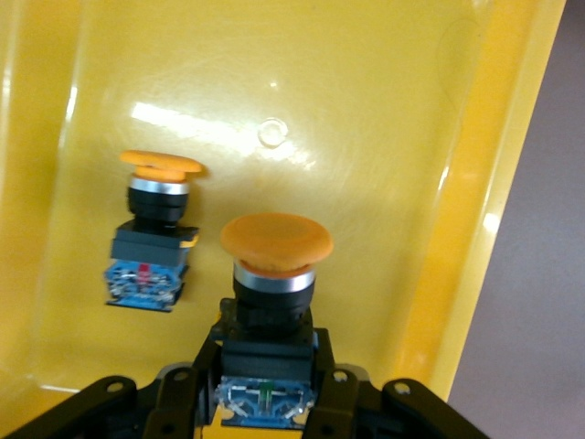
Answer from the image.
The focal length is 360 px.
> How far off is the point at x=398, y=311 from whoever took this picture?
Approximately 22.6 centimeters.
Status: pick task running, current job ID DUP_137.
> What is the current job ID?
DUP_137
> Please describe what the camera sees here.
A black gripper is reaching into a shiny yellow tray that holds push-button switches with orange mushroom-shaped caps and clear blue bases. One switch is between the gripper's fingers, and another is farther off to the left. A plain grey surface shows beyond the tray on the right.
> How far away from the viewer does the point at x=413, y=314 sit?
Roughly 22.3 centimeters.
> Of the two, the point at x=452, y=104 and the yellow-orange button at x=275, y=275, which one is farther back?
The point at x=452, y=104 is deeper.
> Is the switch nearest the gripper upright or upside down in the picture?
It appears upright, with its cap at the top.
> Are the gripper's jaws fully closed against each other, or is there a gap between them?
There is a gap between them, with a switch in it.
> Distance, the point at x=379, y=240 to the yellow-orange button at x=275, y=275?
My estimate is 11.4 centimeters.
